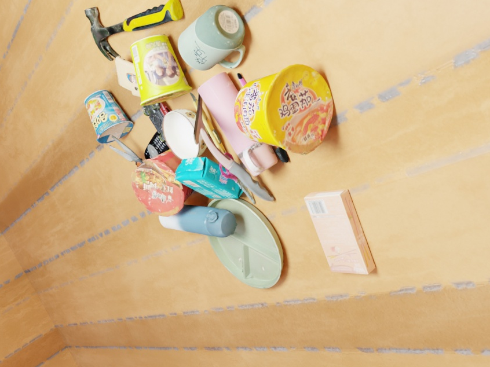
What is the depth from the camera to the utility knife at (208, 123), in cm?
108.7
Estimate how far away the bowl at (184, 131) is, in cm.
112.4
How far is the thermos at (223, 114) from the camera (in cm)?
99.1
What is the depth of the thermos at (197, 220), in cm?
119.4
